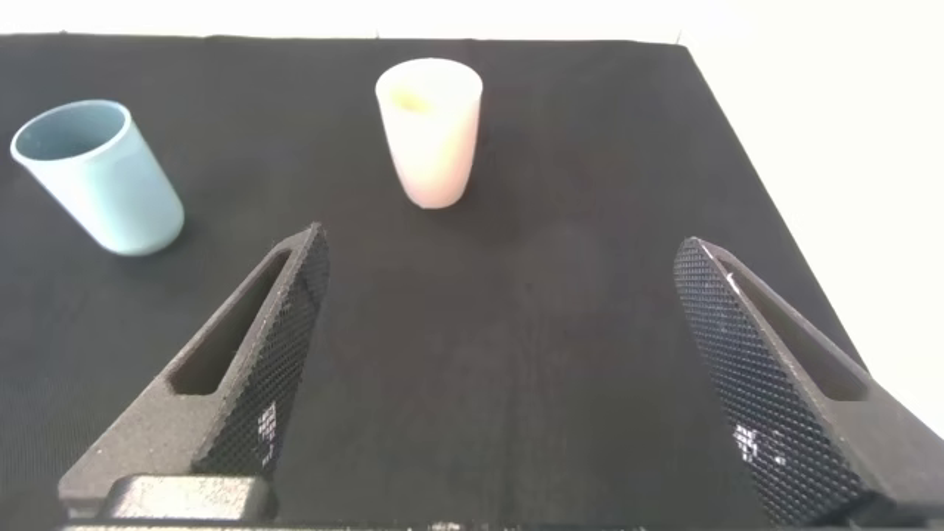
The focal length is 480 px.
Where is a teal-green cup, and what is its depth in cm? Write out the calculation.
Location: (102, 176)
Edges: (68, 212), (143, 139)
Size in the image = sqrt((143 - 68)**2 + (212 - 139)**2) = 105 px
Real size ~ 7.4 cm
Depth = focal length * real size / size in the image = 480 * 7.4 / 105 = 33.8 cm
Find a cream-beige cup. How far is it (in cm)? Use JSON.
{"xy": [429, 130], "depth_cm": 34.6}
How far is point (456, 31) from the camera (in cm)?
63.3
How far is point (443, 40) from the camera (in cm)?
61.3
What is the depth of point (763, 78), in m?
0.58
